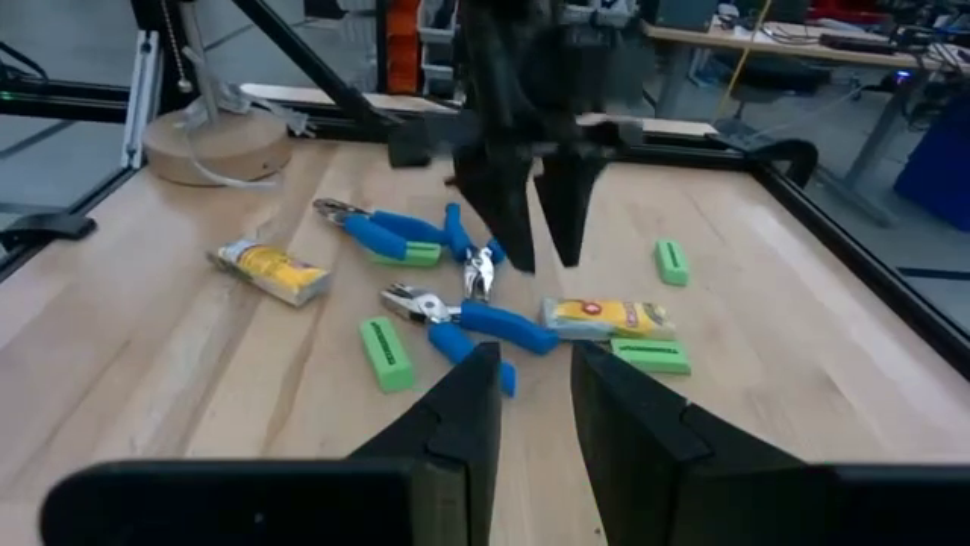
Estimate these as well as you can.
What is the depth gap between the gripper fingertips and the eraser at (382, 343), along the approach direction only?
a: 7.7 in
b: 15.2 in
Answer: a
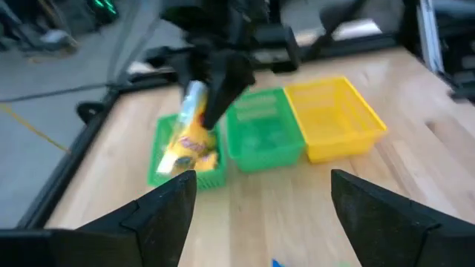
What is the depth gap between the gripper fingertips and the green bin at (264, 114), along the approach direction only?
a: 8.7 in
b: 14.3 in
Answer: b
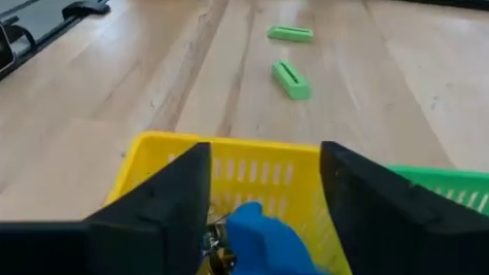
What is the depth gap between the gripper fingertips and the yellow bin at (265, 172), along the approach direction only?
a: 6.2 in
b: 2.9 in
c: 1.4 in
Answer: b
